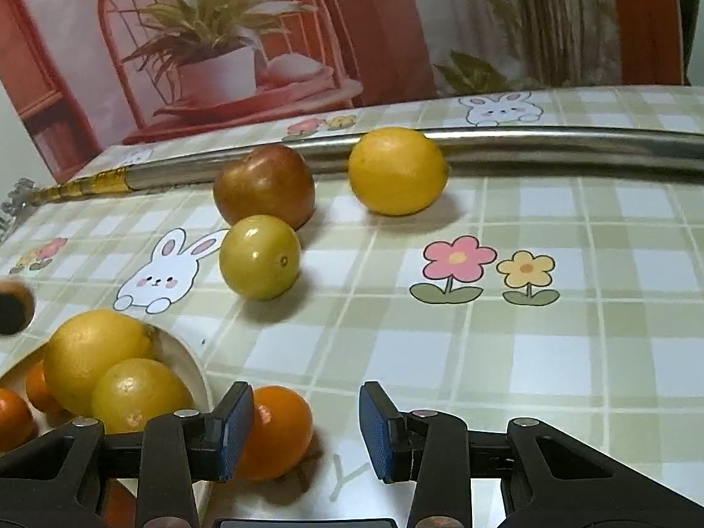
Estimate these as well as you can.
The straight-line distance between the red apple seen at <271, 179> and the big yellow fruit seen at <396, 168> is 3.0 inches.
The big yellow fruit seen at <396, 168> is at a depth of 10.3 inches.
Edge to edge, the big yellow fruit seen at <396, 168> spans 2.4 inches.
